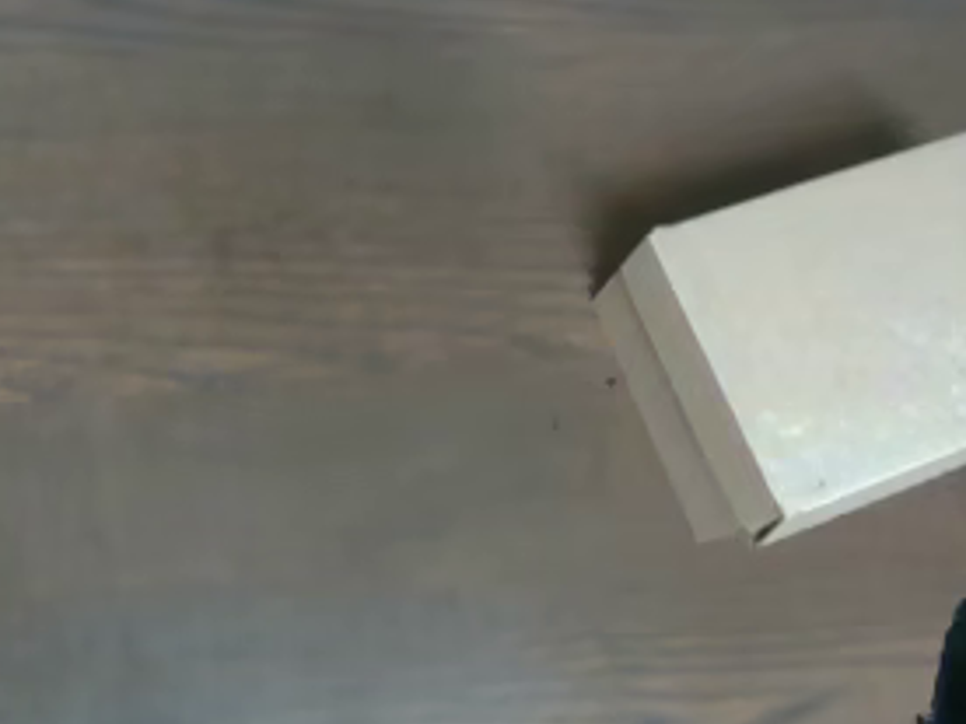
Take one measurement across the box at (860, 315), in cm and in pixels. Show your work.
Real span ≈ 14.2 cm
Endpoints: (806, 183), (927, 478)
Span in pixels = √((927 - 806)² + (478 - 183)²) = 319 px
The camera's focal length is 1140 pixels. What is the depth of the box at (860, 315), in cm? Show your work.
Depth = focal length × real span / span in pixels = 1140 × 14.2 / 319 = 50.7 cm
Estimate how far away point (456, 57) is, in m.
0.664
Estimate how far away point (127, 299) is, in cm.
58.4
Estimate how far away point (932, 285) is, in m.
0.523
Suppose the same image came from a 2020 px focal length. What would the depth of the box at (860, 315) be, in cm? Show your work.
Depth = focal length × real span / span in pixels = 2020 × 14.2 / 319 = 89.9 cm
